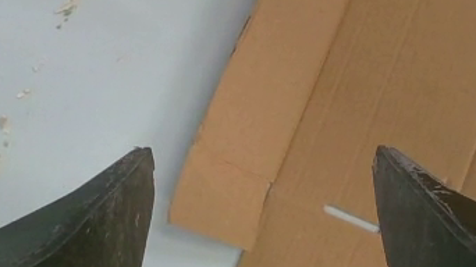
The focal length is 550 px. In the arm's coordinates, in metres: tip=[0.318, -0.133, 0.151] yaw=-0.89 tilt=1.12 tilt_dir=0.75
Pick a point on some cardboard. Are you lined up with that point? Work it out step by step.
Cardboard: at (425, 24)
Where the gripper would land if lowered vertically: (297, 186)
Error right in the image ≈ 0.070 m
Error up in the image ≈ 0.083 m
Image right, in the arm's axes = (cos(yaw), sin(yaw)) = (cos(-0.89), sin(-0.89)) = (0.629, -0.777)
Image up, in the arm's axes = (-sin(yaw), cos(yaw)) = (0.777, 0.629)
Move = error right × image right + error up × image up = 0.070 × (0.629, -0.777) + 0.083 × (0.777, 0.629) = (0.109, -0.002) m
New position = tip + move = (0.318, -0.133) + (0.109, -0.002) = (0.427, -0.135) m
Length of the move = √(0.109² + (-0.002)²) = 0.109 m
Lined up (within 0.02 m)? 0.109 ≥ 0.02, so no
